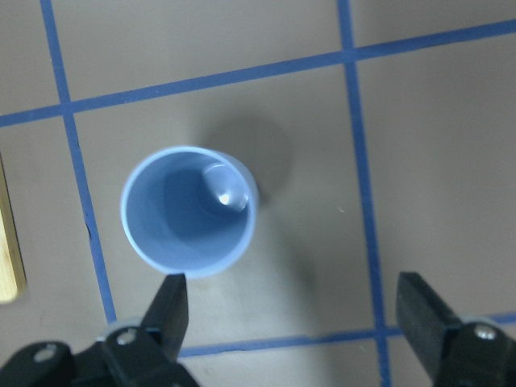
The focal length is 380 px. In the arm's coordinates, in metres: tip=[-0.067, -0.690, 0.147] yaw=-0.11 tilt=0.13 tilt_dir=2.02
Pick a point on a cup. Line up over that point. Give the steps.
Cup: at (189, 203)
Going straight down, the gripper lands at: (296, 220)
Offset right in the picture ≈ -0.085 m
Offset up in the picture ≈ 0.018 m
Picture right, in the arm's axes = (cos(yaw), sin(yaw)) = (cos(-0.11), sin(-0.11)) = (0.994, -0.110)
Picture up, in the arm's axes = (-sin(yaw), cos(yaw)) = (0.110, 0.994)
Move = offset right × picture right + offset up × picture up = -0.085 × (0.994, -0.110) + 0.018 × (0.110, 0.994) = (-0.083, 0.027) m
Goal = tip + move = (-0.067, -0.690) + (-0.083, 0.027) = (-0.150, -0.663) m
Length of the move = √((-0.083)² + 0.027²) = 0.087 m
Lined up already (within 0.02 m)? 0.087 ≥ 0.02, so no
